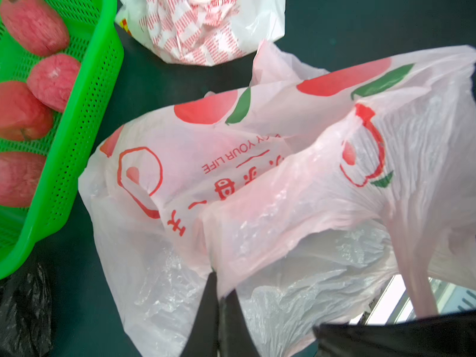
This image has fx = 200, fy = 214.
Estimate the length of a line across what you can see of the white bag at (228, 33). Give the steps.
Real span ≈ 22.0 cm
Opposite edges: (128, 33), (284, 33)
Span in pixels = 284 - 128 = 156 px
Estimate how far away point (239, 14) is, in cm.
25.1
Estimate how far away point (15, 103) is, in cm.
25.1
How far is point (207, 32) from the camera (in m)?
0.26
